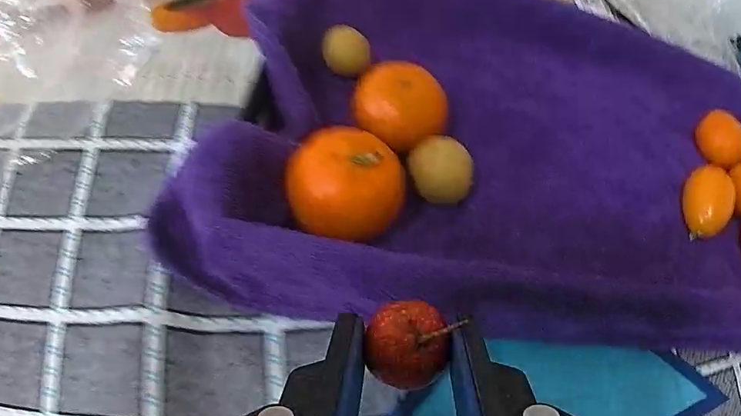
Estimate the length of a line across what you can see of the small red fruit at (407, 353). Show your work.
True span ≈ 2.4 cm
Edge pixels: (407, 301), (407, 391)
Span in the image = 391 − 301 = 90 px
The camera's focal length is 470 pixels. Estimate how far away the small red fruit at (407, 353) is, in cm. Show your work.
Depth = focal length × true span ÷ span in the image = 470 × 2.4 ÷ 90 = 12.5 cm
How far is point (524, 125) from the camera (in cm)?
24.1
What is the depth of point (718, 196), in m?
0.211
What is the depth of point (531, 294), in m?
0.149
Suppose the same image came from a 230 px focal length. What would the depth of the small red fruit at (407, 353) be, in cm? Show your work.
Depth = focal length × true span ÷ span in the image = 230 × 2.4 ÷ 90 = 6.1 cm
